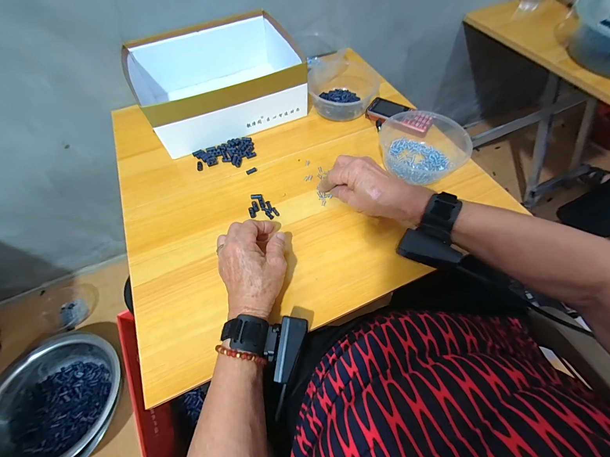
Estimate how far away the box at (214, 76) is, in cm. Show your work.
Opposite edges: (138, 106), (302, 53)
Actual size: about 35.1 cm
Apparent size = sqrt((302 - 138)^2 + (106 - 53)^2) = 172 px
Focal length: about 260 px
Depth = focal length * actual size / apparent size = 260 * 35.1 / 172 = 53.1 cm
